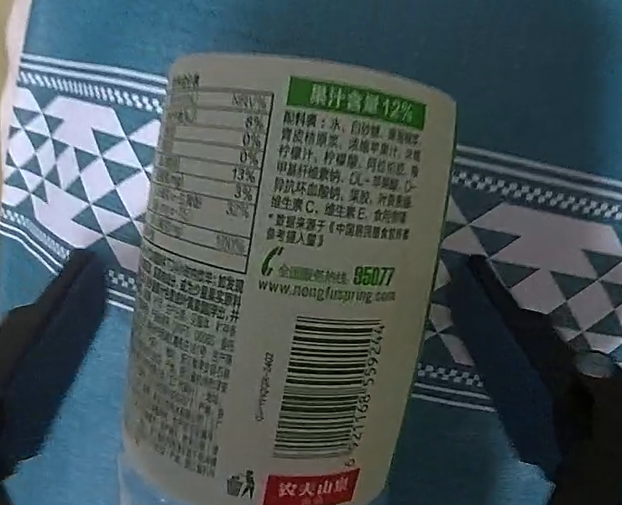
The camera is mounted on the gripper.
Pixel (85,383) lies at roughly 16 cm from the camera.
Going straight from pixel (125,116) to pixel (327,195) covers 9 cm.
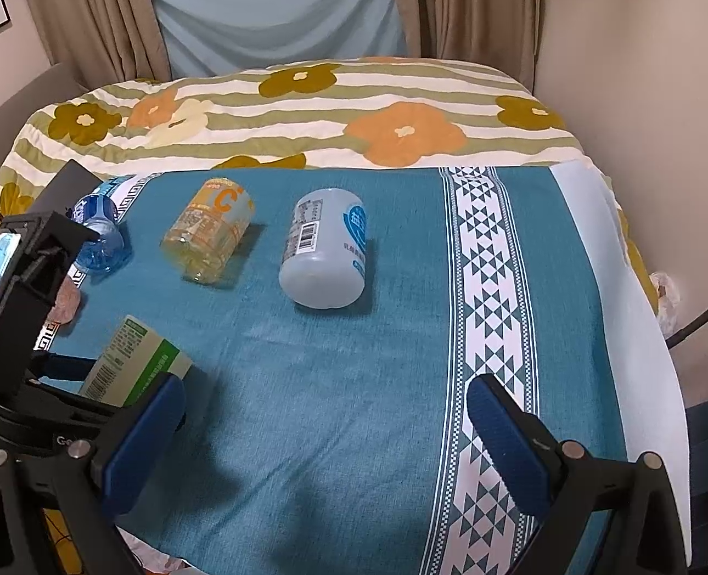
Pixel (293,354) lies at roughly 24 cm from the camera.
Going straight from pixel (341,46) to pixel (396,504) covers 158 cm.
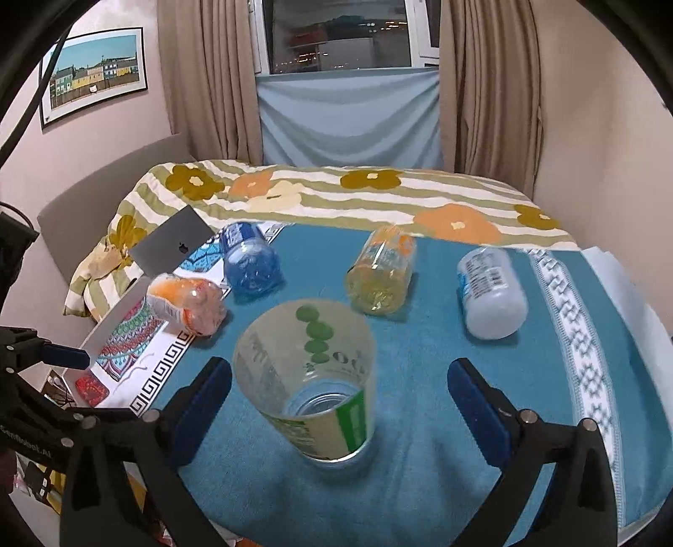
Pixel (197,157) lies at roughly 135 cm from the camera.
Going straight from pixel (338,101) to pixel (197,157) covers 95 cm.
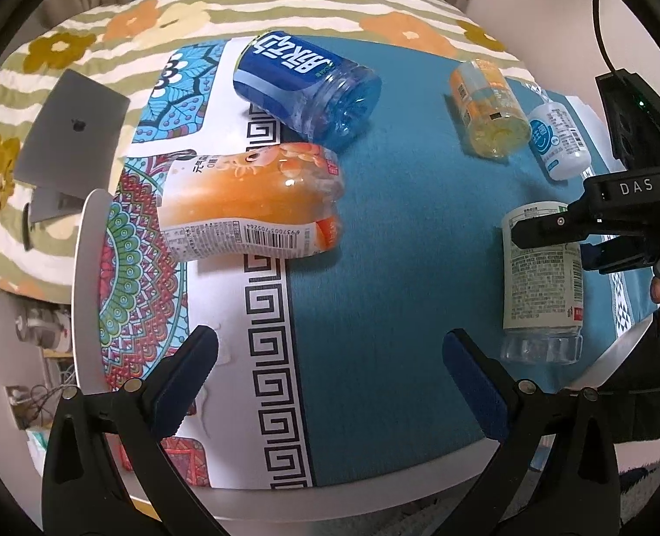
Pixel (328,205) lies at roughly 12 cm from the camera.
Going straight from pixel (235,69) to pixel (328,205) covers 12 cm.
